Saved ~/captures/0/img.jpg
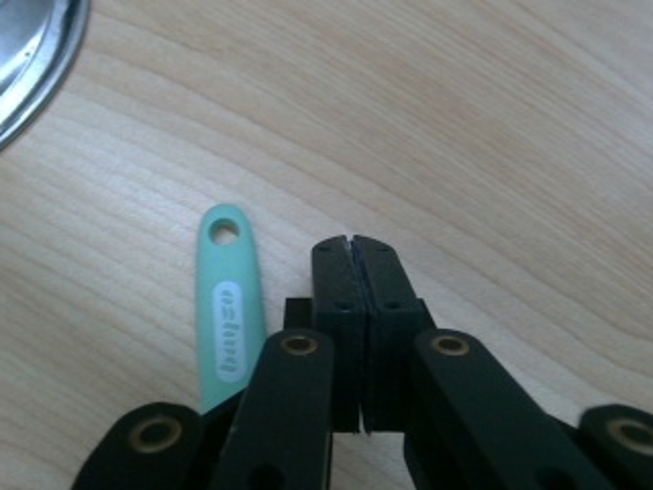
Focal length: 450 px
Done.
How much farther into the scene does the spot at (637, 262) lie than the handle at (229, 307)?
2.2 centimetres
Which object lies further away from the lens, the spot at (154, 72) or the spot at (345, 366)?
the spot at (154, 72)
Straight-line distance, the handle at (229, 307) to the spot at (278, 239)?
2.4 centimetres
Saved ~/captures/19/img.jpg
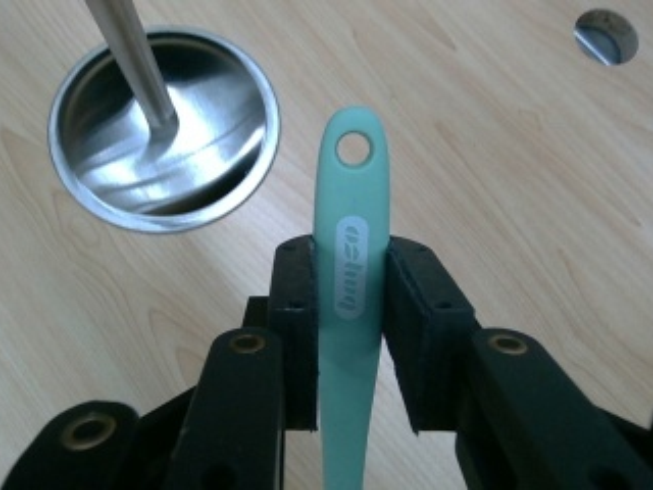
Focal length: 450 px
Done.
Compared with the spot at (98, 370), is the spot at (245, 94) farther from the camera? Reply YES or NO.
YES
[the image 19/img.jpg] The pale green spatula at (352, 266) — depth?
10.0 centimetres
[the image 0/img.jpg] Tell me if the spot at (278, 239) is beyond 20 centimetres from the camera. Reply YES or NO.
NO
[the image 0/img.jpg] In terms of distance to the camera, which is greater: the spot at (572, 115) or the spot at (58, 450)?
the spot at (572, 115)
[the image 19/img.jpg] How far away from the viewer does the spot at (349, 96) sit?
30.6 centimetres
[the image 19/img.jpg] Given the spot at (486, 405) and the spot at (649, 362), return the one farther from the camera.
the spot at (649, 362)
